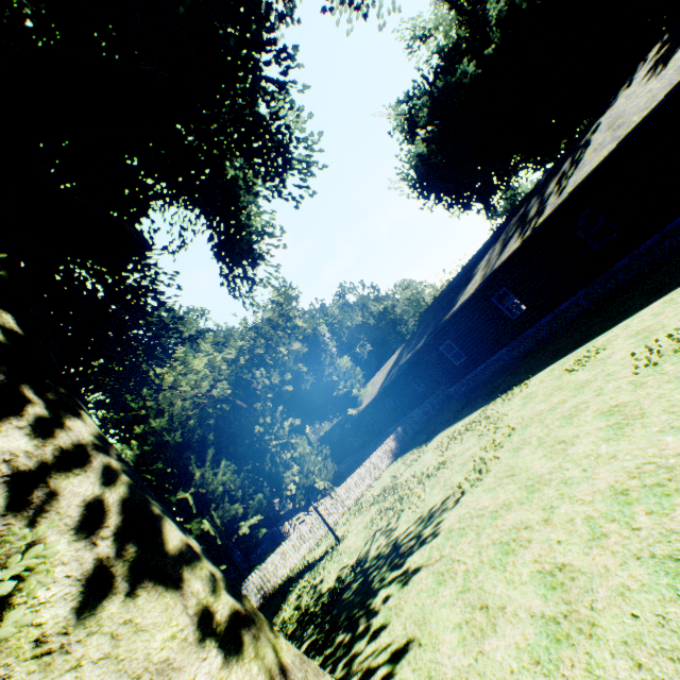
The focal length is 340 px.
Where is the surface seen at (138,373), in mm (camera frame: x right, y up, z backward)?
(-9123, -1517, -15406)

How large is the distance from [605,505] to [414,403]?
2781cm

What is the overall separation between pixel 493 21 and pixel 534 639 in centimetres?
3225

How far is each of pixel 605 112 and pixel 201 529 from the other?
117 ft

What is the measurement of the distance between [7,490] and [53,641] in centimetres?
147

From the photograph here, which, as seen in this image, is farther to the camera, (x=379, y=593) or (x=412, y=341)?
(x=412, y=341)

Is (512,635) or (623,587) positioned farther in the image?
(512,635)

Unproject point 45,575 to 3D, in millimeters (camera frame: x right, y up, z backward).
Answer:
(-2630, -2100, -3033)

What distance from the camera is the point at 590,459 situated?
596 centimetres

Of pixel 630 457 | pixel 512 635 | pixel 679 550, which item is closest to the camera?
pixel 679 550

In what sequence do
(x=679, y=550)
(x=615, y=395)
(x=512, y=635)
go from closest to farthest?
(x=679, y=550) → (x=512, y=635) → (x=615, y=395)

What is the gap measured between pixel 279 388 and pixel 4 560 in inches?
1238

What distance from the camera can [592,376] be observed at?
29.9ft

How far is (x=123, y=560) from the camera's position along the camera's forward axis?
3379mm

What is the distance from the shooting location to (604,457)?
225 inches

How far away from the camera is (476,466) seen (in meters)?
9.98

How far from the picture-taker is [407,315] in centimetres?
5725

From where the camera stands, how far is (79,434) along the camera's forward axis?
4.20m

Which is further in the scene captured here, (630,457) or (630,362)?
(630,362)

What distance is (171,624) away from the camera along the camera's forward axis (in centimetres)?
318

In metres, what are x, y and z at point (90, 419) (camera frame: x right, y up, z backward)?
(-3.46, -1.10, -4.72)

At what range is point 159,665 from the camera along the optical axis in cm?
293

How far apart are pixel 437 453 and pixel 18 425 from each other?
1462 cm
